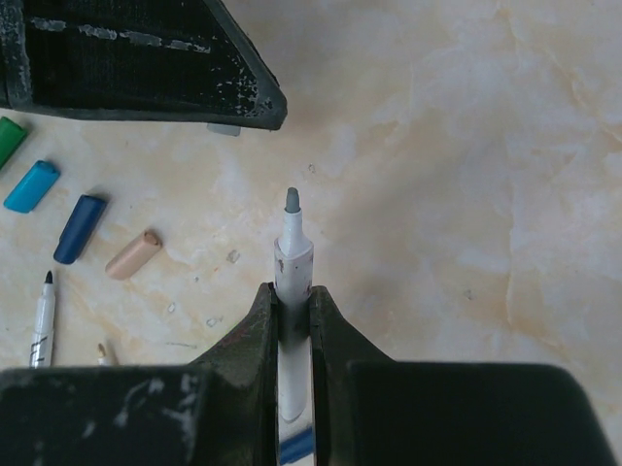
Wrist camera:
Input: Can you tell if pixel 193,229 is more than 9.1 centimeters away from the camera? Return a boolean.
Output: True
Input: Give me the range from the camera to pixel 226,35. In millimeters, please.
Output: Its depth is about 119 millimeters.
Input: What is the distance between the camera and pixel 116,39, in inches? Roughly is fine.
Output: It's roughly 4 inches from the lens.
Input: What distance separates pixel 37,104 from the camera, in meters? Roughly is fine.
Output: I'd say 0.10 meters.
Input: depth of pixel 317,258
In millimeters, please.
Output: Depth: 196 millimeters.
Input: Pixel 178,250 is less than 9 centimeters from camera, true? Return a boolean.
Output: False
